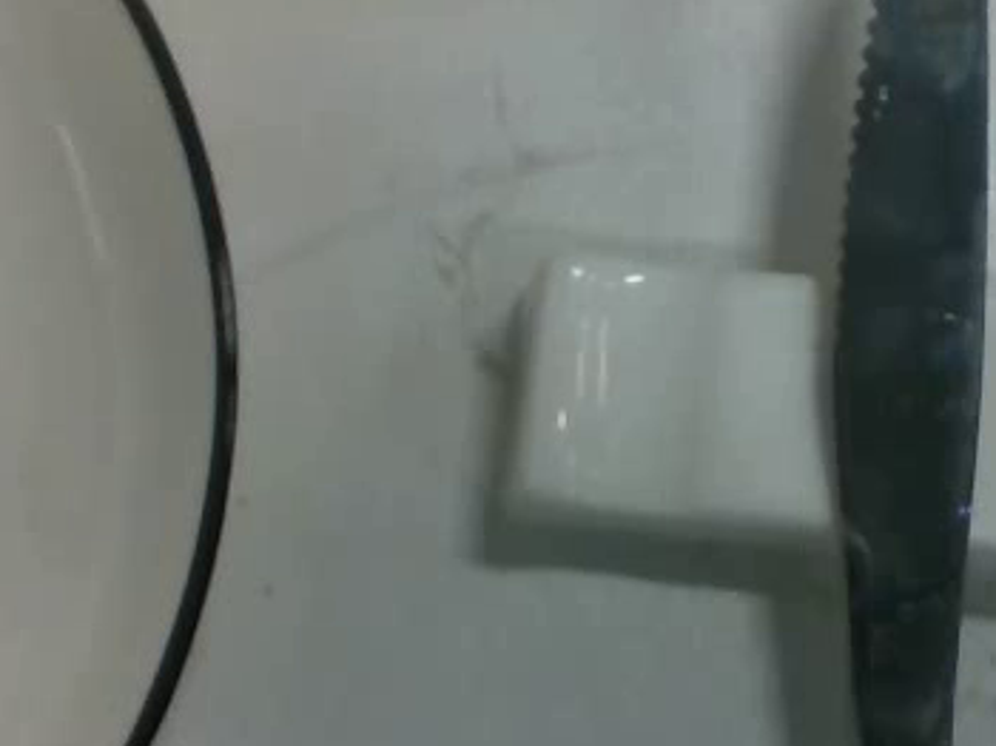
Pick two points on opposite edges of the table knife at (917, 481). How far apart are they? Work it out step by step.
True size: about 1.5 cm
Edge pixels: (839, 479), (975, 484)
Size in the image = sqrt((975 - 839)^2 + (484 - 479)^2) = 136 px
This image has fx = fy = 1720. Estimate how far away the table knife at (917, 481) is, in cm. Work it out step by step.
Distance from the camera = focal length * true size / size in the image = 1720 * 1.5 / 136 = 19.0 cm
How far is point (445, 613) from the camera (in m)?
0.21
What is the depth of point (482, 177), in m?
0.22
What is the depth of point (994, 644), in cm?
20.8
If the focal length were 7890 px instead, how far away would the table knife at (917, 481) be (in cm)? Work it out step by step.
Distance from the camera = focal length * true size / size in the image = 7890 * 1.5 / 136 = 87.0 cm
